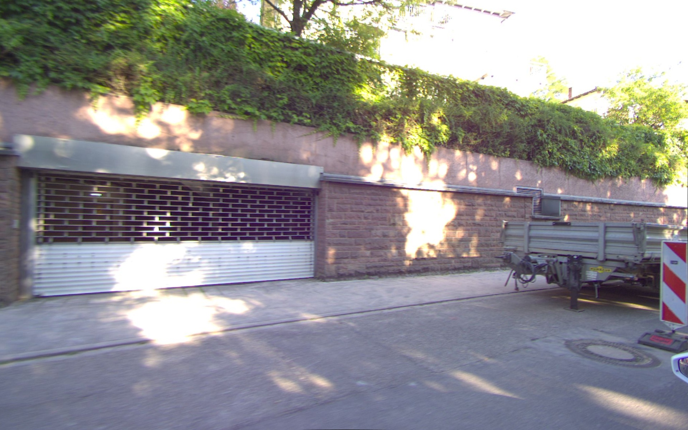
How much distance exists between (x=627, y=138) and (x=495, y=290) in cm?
1347

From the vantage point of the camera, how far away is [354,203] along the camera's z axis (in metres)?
8.60

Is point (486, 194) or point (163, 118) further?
point (486, 194)

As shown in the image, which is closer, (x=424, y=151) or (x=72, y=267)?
(x=72, y=267)

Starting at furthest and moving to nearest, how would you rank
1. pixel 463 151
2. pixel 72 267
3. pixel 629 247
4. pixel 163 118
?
pixel 463 151 → pixel 163 118 → pixel 72 267 → pixel 629 247

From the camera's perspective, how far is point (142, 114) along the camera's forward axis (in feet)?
22.6

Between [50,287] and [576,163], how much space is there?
16.4 metres

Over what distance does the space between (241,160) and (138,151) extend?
1.89m

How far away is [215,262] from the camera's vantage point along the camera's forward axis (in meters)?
7.46

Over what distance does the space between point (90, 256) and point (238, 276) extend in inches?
106

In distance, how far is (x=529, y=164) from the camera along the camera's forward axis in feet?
42.2

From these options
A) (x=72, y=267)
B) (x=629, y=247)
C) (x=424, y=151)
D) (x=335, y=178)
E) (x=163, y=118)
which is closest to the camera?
(x=629, y=247)

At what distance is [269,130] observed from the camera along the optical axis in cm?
824

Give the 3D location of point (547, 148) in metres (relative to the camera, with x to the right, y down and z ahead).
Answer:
(7.43, -2.46, 13.06)

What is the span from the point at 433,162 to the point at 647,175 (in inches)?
504

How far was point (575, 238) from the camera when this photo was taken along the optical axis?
6358 mm

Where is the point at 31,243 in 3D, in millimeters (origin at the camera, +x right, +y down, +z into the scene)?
(-5300, 414, 5939)

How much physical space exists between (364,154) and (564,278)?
17.6 feet

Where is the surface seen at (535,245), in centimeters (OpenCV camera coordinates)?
(372, 54, 696)

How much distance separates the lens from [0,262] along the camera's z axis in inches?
213

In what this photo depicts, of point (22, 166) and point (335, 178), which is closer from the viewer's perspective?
point (22, 166)

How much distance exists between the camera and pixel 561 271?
640cm

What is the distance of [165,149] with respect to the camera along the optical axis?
671 cm
